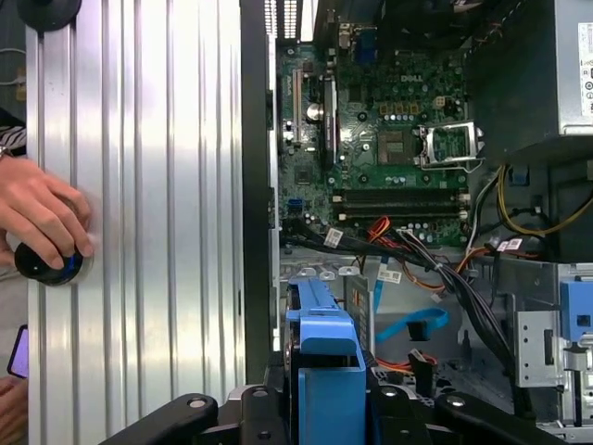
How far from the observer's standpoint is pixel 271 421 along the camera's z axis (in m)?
0.095

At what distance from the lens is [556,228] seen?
0.387 metres

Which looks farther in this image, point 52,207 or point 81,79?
point 81,79

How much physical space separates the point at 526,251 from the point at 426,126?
186 mm

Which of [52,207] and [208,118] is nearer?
[52,207]

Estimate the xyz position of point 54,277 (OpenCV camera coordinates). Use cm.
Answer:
(-27.2, 5.8, 41.3)

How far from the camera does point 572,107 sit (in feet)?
0.988

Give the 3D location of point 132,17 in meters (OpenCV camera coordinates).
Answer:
(-0.203, -0.264, 0.458)

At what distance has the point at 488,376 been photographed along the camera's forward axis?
0.401m

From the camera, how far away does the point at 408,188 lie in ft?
1.425

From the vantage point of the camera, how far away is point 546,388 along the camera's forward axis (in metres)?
0.304

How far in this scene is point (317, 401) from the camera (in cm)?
11.0

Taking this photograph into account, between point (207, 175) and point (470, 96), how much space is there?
0.334m

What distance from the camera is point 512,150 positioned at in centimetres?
36.3

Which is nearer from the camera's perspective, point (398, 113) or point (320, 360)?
point (320, 360)

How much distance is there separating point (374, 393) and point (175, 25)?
1.613 ft

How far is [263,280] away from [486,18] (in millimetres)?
342
